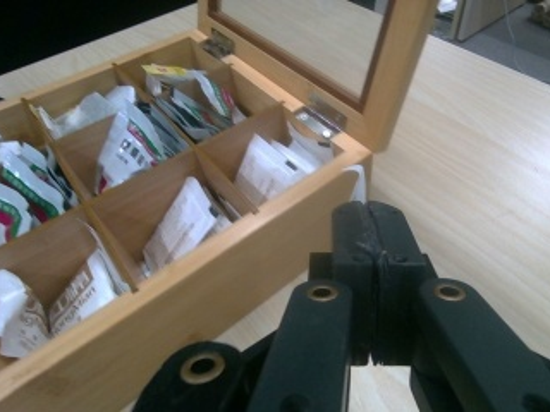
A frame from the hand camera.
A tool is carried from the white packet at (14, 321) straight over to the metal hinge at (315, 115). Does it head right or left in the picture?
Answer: right
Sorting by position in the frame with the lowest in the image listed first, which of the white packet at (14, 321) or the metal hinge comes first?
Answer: the white packet
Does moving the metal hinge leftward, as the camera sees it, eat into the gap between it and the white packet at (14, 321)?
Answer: yes
